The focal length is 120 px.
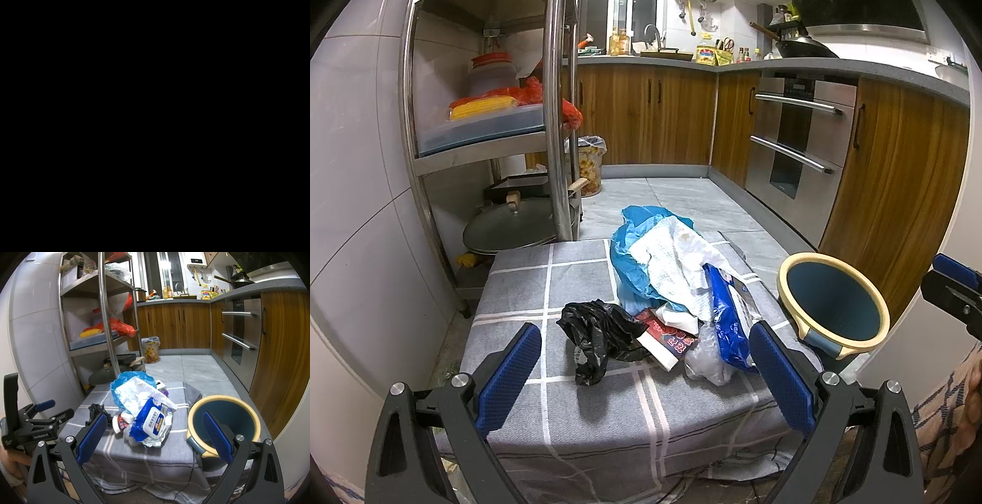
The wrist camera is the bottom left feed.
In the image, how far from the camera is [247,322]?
1.757 ft

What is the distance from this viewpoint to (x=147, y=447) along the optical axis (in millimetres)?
277

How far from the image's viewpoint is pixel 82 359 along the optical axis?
2.684 ft

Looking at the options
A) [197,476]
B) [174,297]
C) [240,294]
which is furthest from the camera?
[174,297]

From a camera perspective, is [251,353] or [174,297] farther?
[174,297]

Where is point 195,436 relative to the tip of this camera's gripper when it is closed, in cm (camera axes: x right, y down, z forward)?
(10.9, 11.6, 15.9)

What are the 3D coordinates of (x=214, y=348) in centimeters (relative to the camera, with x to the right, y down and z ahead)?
(76.5, -41.1, 138.8)

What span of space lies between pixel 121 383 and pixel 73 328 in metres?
0.675

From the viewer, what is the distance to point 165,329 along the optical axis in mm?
1505

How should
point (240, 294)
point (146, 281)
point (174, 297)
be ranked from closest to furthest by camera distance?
point (240, 294) → point (174, 297) → point (146, 281)

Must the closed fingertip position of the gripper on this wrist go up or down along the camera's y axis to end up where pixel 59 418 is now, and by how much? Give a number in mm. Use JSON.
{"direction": "down", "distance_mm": 24}

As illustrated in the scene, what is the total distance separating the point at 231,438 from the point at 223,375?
1.172 metres

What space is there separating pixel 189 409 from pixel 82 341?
25.59 inches

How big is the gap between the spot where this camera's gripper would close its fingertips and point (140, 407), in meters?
0.271

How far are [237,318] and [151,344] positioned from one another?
3.200ft

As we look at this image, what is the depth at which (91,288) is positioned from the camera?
2.045ft

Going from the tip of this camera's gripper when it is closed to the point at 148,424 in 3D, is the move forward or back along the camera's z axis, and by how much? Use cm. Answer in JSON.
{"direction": "forward", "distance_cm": 19.0}

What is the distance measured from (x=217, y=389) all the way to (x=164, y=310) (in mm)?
1169

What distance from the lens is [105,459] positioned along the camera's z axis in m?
0.302

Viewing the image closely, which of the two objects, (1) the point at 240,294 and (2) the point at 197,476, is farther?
(1) the point at 240,294

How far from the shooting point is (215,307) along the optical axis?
3.485ft

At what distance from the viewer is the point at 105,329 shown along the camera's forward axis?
516 millimetres

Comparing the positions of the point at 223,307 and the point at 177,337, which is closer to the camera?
the point at 223,307

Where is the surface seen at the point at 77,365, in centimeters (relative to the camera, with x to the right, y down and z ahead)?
(-58.9, -11.3, 76.8)

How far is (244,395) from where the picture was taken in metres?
0.671

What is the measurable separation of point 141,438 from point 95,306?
1.171m

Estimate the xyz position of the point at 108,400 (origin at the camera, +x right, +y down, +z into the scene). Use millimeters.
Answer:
(-221, 96, 529)
